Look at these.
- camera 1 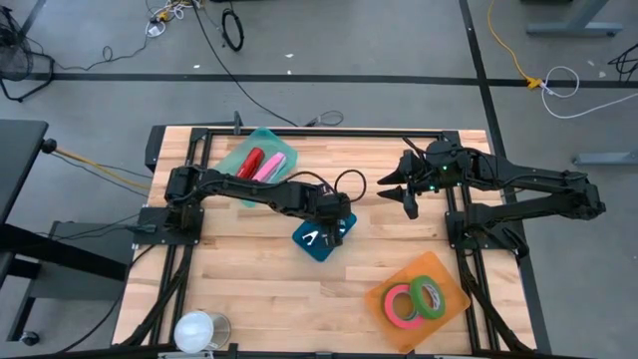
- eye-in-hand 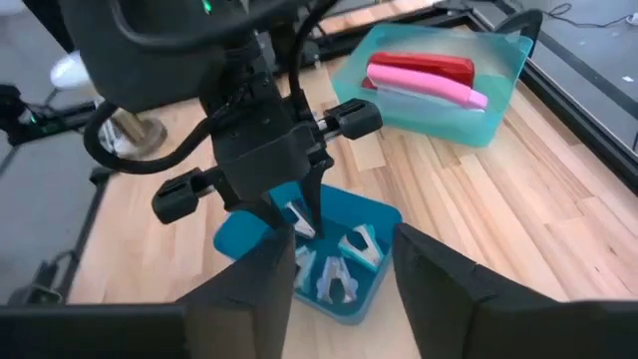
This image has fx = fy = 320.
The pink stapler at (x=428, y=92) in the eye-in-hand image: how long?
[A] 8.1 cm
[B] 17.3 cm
[B] 17.3 cm
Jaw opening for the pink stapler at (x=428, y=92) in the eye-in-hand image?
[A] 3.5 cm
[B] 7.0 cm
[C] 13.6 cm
[A] 3.5 cm
